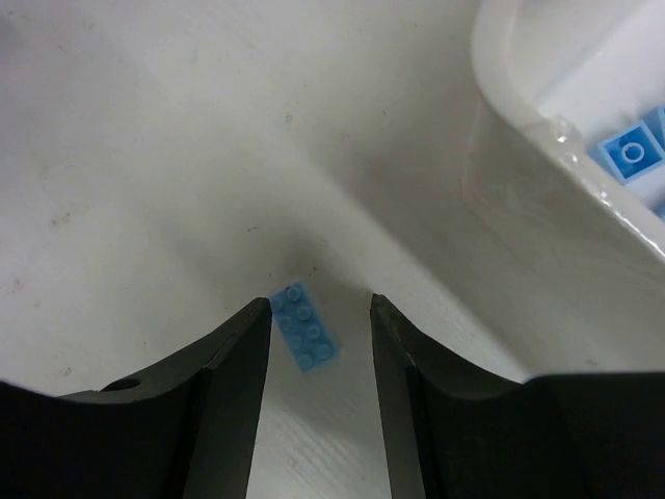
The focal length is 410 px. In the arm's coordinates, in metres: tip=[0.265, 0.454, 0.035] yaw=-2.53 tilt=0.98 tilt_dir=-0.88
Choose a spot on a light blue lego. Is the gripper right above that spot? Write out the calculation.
Light blue lego: pixel (307, 329)
Going straight down, the gripper lands at: (322, 305)
Gap right in the picture ~ -0.006 m
Gap up in the picture ~ -0.009 m
Picture right, in the arm's axes = (cos(yaw), sin(yaw)) = (cos(-2.53), sin(-2.53)) = (-0.819, -0.574)
Picture up, in the arm's axes = (-sin(yaw), cos(yaw)) = (0.574, -0.819)
Move = gap right * picture right + gap up * picture up = -0.006 * (-0.819, -0.574) + (-0.009) * (0.574, -0.819) = (0.000, 0.011) m
New position = tip + move = (0.265, 0.454) + (0.000, 0.011) = (0.265, 0.465) m
Distance to move = sqrt(0.000**2 + 0.011**2) = 0.011 m
Lined up (within 0.02 m)? 0.011 < 0.02, so yes
